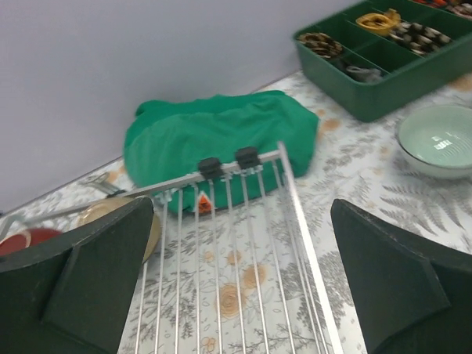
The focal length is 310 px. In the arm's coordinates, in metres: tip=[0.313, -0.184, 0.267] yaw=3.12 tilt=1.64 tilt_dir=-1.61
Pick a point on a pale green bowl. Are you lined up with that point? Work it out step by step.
Pale green bowl: at (448, 142)
Spot straight below the gripper: (296, 343)
Gap right in the picture ≈ 0.231 m
Gap up in the picture ≈ 0.220 m
Picture right, in the arm's axes = (cos(yaw), sin(yaw)) = (cos(3.12), sin(3.12)) = (-1.000, 0.022)
Picture up, in the arm's axes = (-sin(yaw), cos(yaw)) = (-0.022, -1.000)
Move = gap right · picture right + gap up · picture up = 0.231 · (-1.000, 0.022) + 0.220 · (-0.022, -1.000) = (-0.236, -0.215) m
New position = tip + move = (0.313, -0.184) + (-0.236, -0.215) = (0.077, -0.399) m
Length of the move = √((-0.236)² + (-0.215)²) = 0.319 m
Lined up (within 0.02 m)? 0.319 ≥ 0.02, so no
